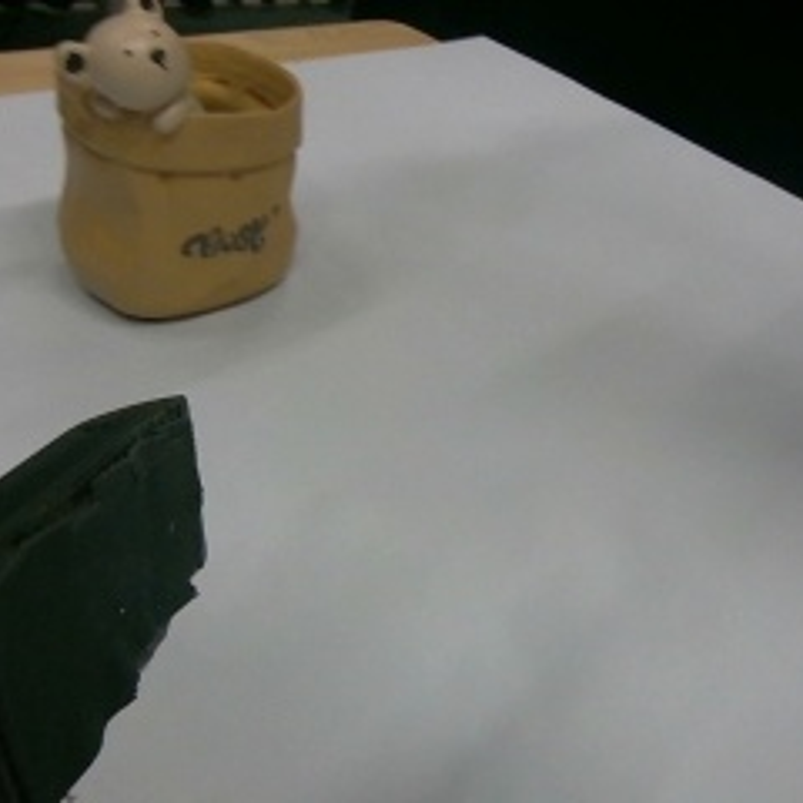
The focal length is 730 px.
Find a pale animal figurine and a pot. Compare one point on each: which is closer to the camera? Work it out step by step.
Pale animal figurine: pixel (128, 55), depth ≈ 19.6 cm
Pot: pixel (179, 189), depth ≈ 23.0 cm
Depths: 19.6 < 23.0
Answer: pale animal figurine
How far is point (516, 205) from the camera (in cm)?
39.9
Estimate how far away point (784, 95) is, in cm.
60.3
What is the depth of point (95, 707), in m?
0.067
